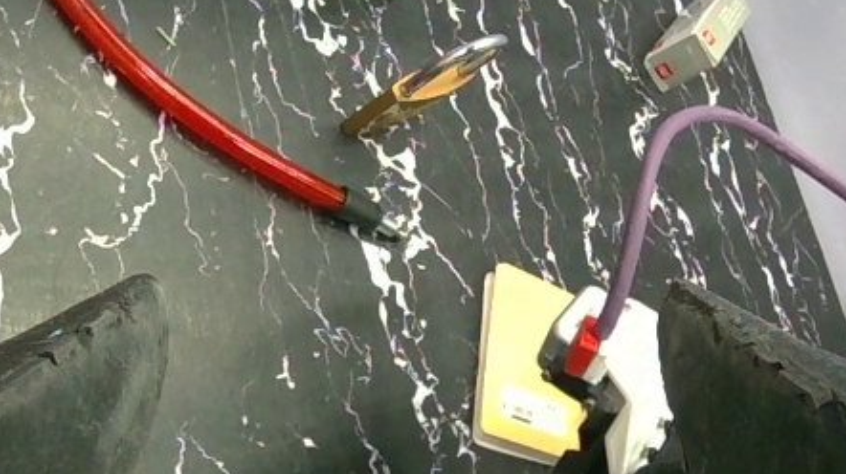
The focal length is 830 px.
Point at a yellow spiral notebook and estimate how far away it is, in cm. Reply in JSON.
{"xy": [525, 415], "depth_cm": 47.2}
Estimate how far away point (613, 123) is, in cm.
64.4
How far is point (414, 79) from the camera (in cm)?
43.6
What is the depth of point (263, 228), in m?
0.42
